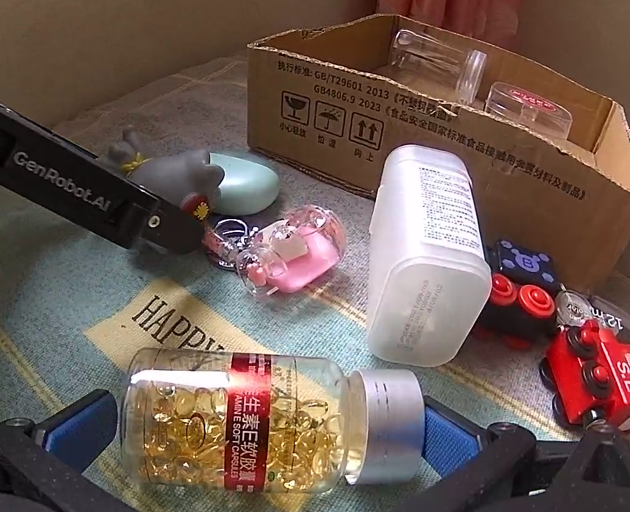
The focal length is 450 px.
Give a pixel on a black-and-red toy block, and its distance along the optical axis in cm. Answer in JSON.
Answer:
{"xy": [518, 293], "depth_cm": 19.9}

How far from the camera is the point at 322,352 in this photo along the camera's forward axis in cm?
19.4

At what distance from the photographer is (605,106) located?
36.6 cm

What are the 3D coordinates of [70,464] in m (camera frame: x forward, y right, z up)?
(0.089, -0.058, -0.050)

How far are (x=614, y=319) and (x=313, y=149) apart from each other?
0.698ft

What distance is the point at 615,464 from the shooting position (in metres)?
0.071

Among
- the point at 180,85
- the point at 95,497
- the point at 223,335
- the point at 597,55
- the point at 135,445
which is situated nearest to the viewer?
the point at 95,497

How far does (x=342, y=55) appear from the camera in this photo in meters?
0.374

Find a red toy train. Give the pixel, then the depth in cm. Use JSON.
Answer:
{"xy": [602, 380], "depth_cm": 16.2}

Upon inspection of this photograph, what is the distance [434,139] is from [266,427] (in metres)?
0.184

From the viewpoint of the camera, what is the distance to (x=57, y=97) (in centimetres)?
33.4

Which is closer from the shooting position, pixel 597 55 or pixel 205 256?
pixel 205 256

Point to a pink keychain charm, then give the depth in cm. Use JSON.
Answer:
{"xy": [292, 255], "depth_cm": 20.8}

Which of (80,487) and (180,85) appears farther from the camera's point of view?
(180,85)

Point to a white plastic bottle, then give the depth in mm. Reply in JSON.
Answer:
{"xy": [426, 252], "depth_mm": 157}

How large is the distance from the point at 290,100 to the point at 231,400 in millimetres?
208

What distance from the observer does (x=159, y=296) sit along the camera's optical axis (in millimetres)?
206

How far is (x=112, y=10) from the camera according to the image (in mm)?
340

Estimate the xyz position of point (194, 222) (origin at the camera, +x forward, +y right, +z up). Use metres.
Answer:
(0.190, -0.051, 0.015)

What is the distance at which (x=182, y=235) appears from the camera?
0.608ft

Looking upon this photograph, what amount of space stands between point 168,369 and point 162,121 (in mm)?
261
